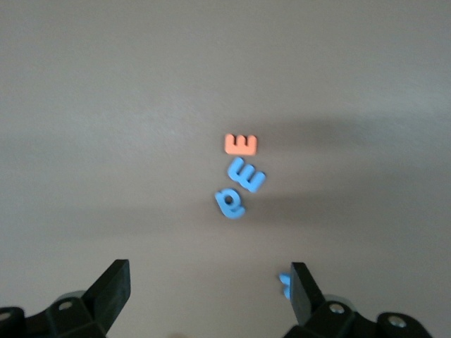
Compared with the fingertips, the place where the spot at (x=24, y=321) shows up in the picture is lower.
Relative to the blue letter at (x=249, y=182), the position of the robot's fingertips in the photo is lower.
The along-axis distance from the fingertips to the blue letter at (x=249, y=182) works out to 14 cm.
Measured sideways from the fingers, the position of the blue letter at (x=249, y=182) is 3 cm to the right.
